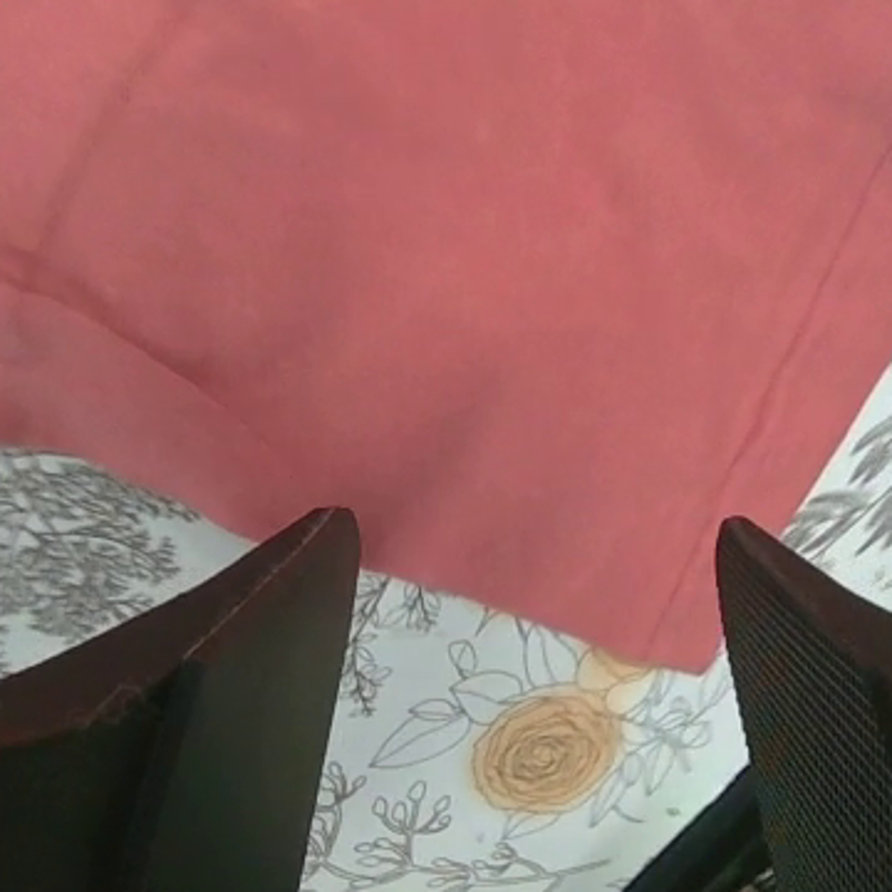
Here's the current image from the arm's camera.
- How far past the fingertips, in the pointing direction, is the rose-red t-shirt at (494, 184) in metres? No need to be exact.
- 0.07 metres.
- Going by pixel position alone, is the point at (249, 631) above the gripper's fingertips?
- No.
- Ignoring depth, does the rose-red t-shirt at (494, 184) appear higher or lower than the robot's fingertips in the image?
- Higher.
